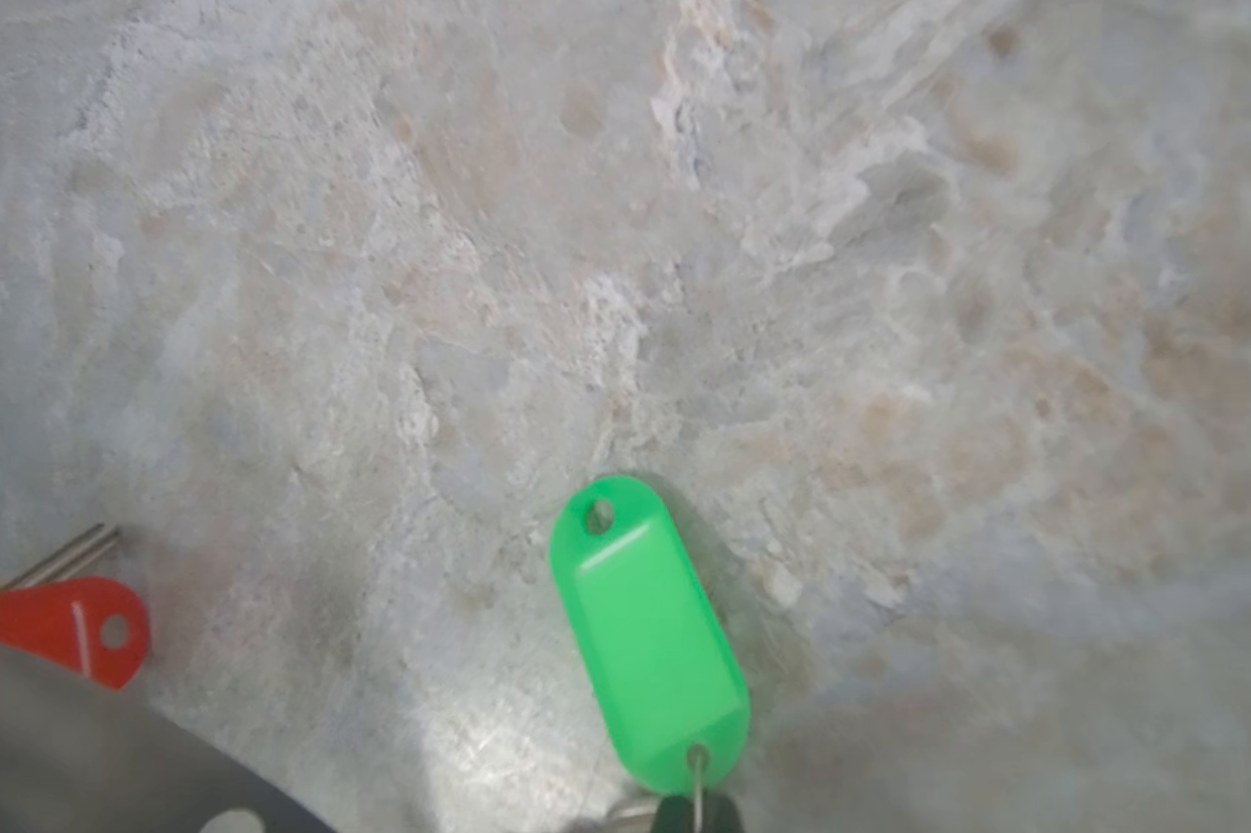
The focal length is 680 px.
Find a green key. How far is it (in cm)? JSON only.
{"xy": [654, 640], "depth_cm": 10.3}
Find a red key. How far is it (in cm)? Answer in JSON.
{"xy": [41, 627], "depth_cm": 11.9}
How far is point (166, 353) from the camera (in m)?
0.14
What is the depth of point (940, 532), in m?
0.11
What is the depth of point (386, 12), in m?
0.13
